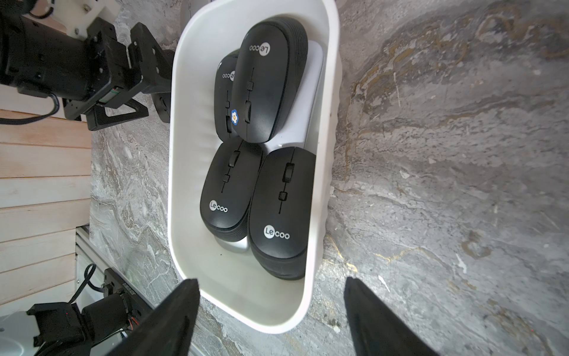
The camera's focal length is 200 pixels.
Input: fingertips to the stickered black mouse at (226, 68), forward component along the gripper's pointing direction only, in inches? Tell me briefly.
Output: That'd be 6.5 inches.
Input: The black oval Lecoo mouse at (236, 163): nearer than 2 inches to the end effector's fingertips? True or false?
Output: False.
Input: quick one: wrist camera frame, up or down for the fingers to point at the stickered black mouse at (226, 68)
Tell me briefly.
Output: That's a move up.
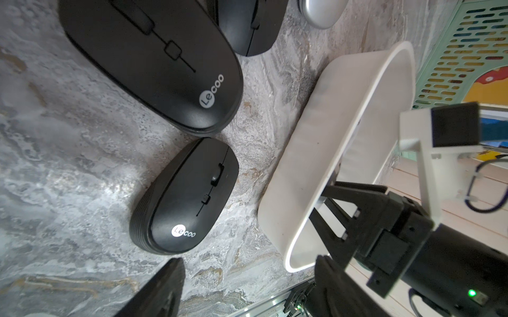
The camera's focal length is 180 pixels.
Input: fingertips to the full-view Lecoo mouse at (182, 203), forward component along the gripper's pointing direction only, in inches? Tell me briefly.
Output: That'd be 1.4 inches.
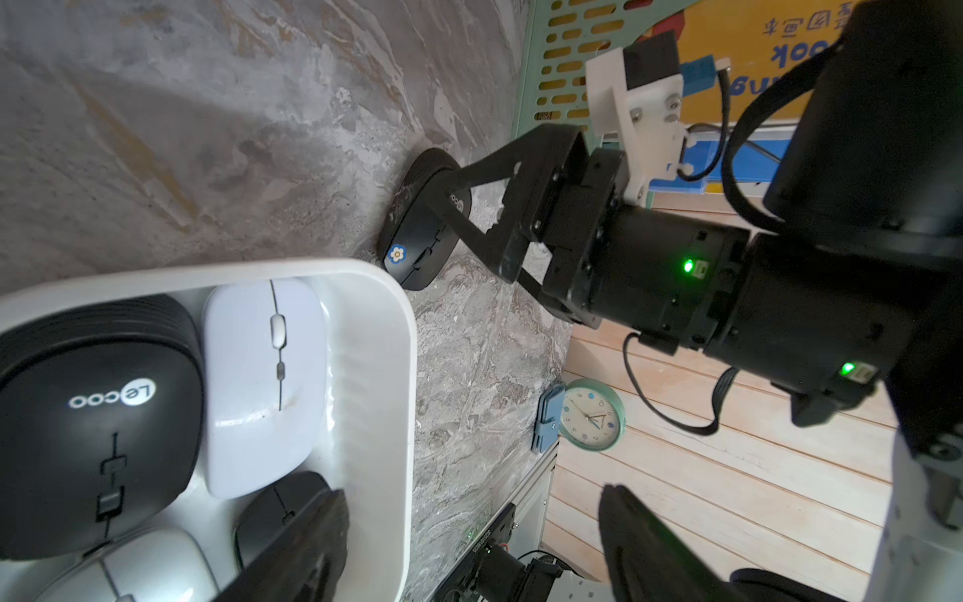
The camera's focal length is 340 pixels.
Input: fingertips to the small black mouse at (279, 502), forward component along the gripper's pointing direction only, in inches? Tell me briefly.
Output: That'd be 2.5 inches.
